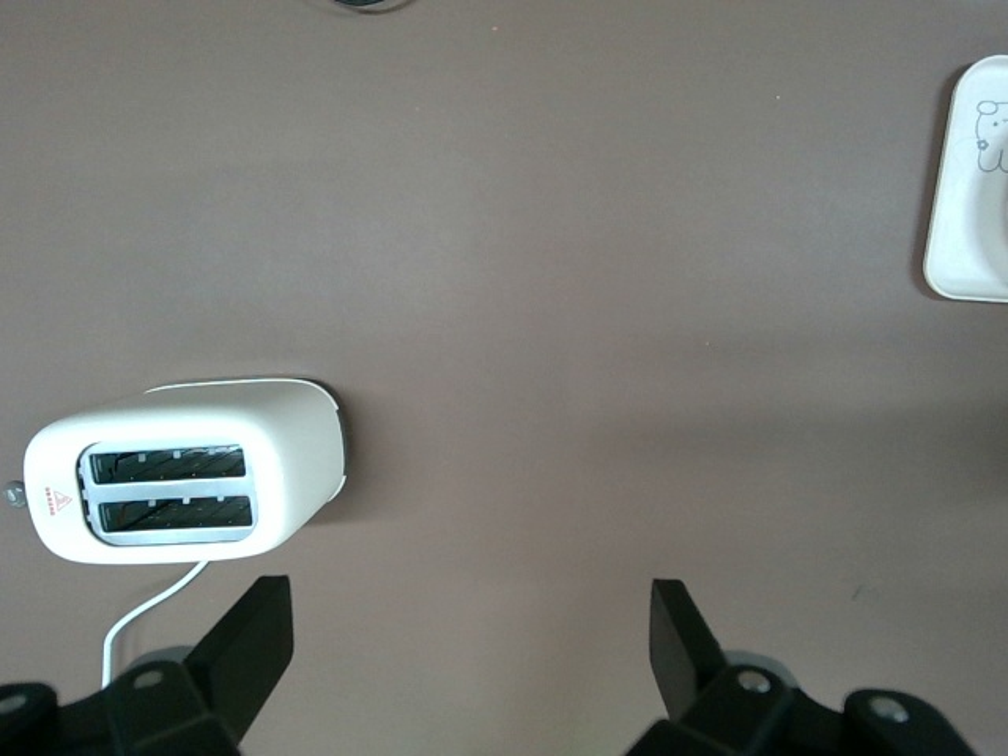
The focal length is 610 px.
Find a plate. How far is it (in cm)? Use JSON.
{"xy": [967, 237], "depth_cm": 58.3}
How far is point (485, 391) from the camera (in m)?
0.627
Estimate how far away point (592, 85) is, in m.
0.581
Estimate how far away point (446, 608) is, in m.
0.662
